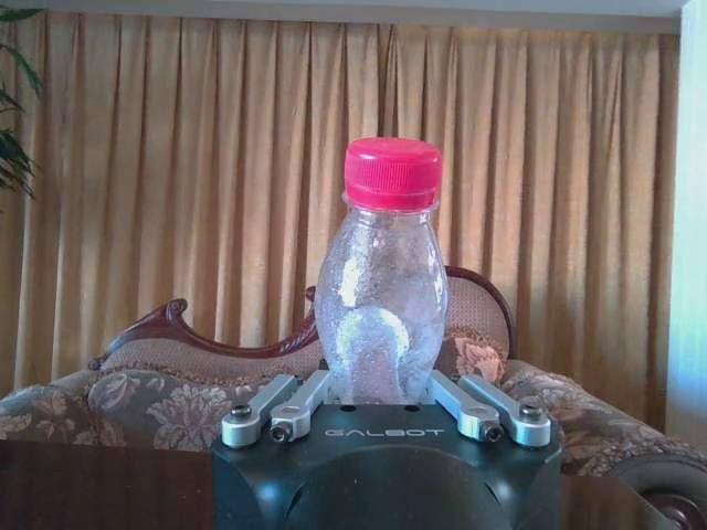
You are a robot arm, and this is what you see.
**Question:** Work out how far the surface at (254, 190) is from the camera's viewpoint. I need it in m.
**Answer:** Its depth is about 2.298 m.

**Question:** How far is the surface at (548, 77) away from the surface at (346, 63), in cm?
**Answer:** Close to 108.7 cm.

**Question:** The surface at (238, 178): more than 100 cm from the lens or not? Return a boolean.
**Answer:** True

